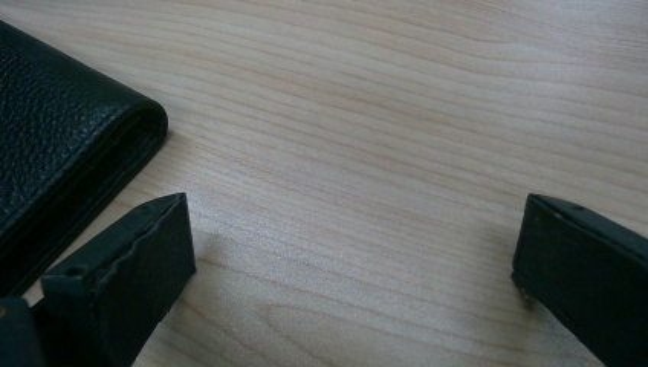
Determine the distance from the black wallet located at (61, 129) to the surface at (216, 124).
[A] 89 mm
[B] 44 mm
[B]
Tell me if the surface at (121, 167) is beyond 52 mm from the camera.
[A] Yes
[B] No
[A]
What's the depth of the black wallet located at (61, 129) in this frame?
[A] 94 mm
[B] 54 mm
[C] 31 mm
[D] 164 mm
[A]
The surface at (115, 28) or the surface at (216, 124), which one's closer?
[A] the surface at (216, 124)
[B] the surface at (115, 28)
[A]
